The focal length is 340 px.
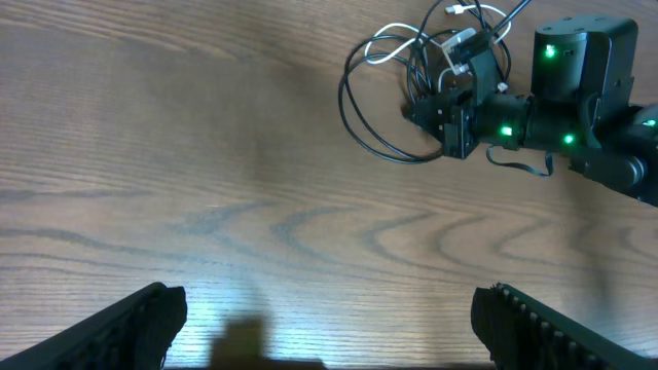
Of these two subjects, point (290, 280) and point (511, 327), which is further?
point (290, 280)

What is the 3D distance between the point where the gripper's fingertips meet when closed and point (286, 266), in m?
0.32

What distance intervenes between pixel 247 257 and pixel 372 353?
0.20m

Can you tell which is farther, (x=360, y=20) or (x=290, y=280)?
(x=360, y=20)

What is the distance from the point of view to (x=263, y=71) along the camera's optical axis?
1.435 ft

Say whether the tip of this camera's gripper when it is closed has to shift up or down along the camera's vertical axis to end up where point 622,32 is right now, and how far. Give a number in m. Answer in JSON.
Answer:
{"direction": "up", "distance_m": 0.154}

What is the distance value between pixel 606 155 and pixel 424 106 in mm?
199

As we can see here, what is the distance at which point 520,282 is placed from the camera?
47.7cm

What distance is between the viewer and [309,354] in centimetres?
39.9

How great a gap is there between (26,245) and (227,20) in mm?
349

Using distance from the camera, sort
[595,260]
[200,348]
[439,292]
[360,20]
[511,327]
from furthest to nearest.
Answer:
[595,260]
[360,20]
[439,292]
[200,348]
[511,327]

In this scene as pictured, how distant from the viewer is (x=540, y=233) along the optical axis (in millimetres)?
497

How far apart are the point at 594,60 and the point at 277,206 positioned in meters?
0.34

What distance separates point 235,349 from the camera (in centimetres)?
38.2

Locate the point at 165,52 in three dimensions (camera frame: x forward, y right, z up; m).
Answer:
(0.412, -0.207, 0.165)

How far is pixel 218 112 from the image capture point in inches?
16.40

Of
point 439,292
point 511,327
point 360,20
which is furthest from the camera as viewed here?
point 360,20

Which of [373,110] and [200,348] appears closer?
[200,348]

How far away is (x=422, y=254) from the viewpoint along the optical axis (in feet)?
1.48

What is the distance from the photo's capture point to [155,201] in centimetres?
38.5

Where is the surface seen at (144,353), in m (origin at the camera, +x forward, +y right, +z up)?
(0.079, -0.045, -0.040)

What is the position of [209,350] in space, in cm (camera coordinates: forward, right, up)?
(37.6, -13.8, -18.8)

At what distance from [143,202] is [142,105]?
0.12m

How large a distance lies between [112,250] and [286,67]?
304mm

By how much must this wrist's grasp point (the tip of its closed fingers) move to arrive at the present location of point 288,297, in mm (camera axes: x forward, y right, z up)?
(308, -51, -102)

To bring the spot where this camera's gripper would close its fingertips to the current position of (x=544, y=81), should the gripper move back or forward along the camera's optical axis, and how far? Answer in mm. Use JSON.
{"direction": "forward", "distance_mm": 210}

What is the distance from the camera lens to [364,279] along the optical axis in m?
0.43
